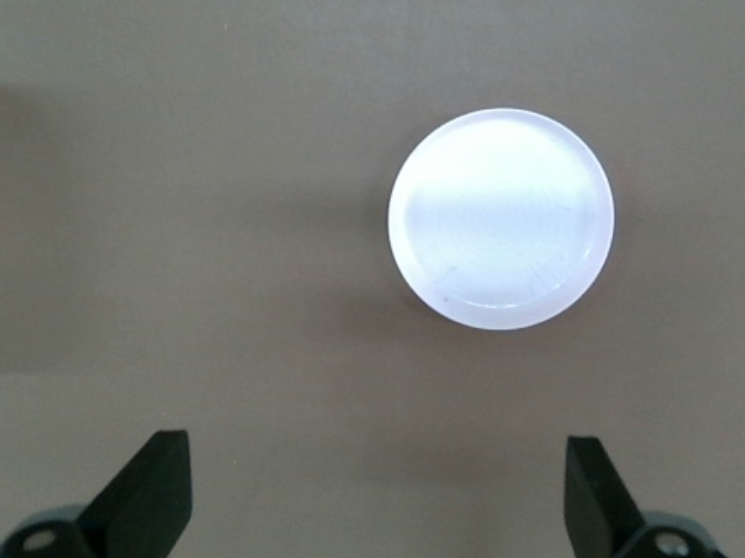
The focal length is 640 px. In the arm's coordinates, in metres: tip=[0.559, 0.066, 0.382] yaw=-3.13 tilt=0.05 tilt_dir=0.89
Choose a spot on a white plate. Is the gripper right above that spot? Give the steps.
White plate: at (500, 202)
Going straight down, the gripper lands at: (423, 219)
Offset right in the picture ≈ 0.064 m
Offset up in the picture ≈ 0.014 m
Picture right, in the arm's axes = (cos(yaw), sin(yaw)) = (cos(-3.13), sin(-3.13)) = (-1.000, -0.012)
Picture up, in the arm's axes = (-sin(yaw), cos(yaw)) = (0.012, -1.000)
Move = offset right × picture right + offset up × picture up = 0.064 × (-1.000, -0.012) + 0.014 × (0.012, -1.000) = (-0.064, -0.015) m
New position = tip + move = (0.559, 0.066) + (-0.064, -0.015) = (0.495, 0.051) m
Distance to move = √((-0.064)² + (-0.015)²) = 0.066 m
Lined up (within 0.02 m)? 0.066 ≥ 0.02, so no
